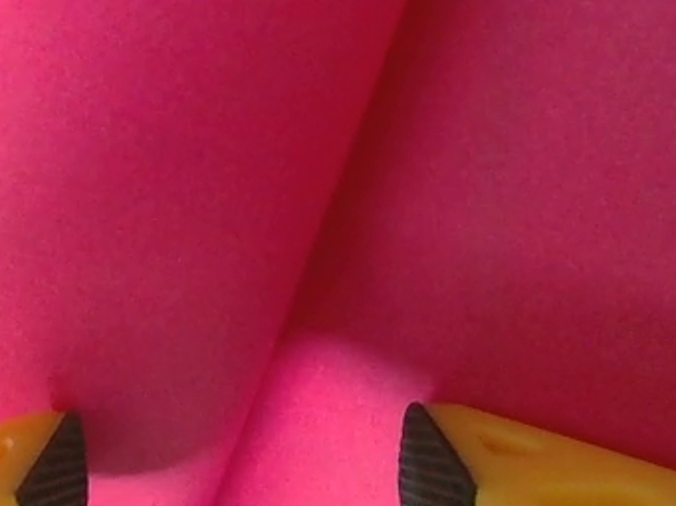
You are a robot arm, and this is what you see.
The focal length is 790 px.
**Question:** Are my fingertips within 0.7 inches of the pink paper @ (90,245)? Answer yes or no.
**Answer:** No.

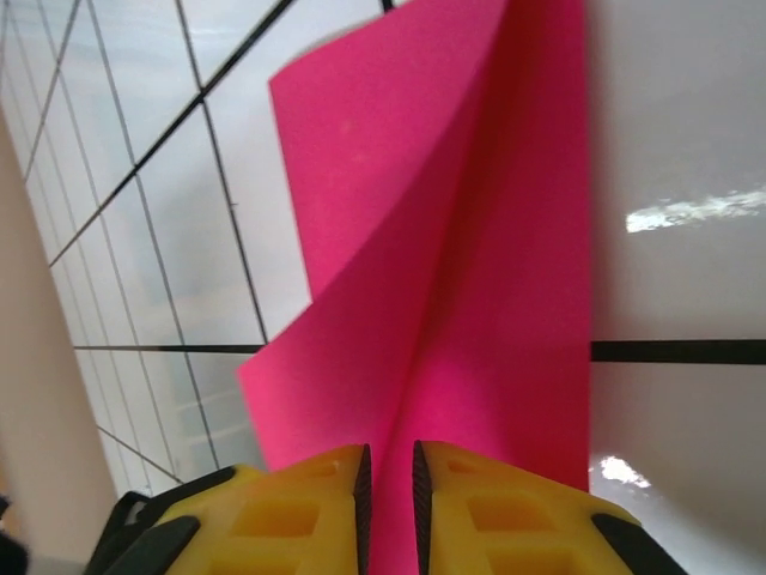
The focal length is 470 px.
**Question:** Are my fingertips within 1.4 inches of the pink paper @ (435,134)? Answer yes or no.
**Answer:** No.

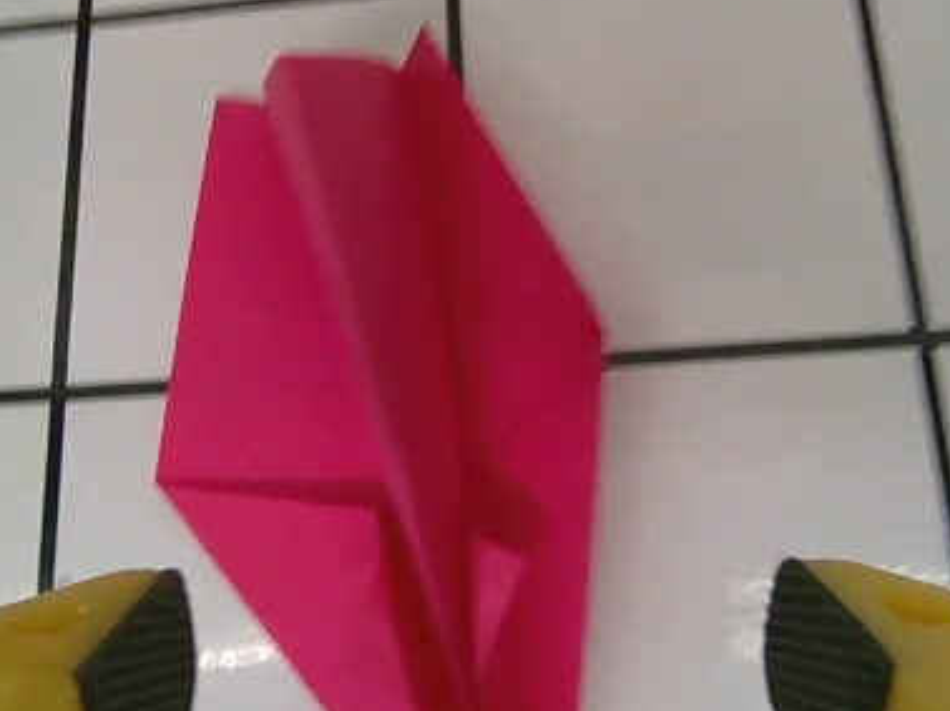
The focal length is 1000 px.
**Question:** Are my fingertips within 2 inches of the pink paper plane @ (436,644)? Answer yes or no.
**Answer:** No.

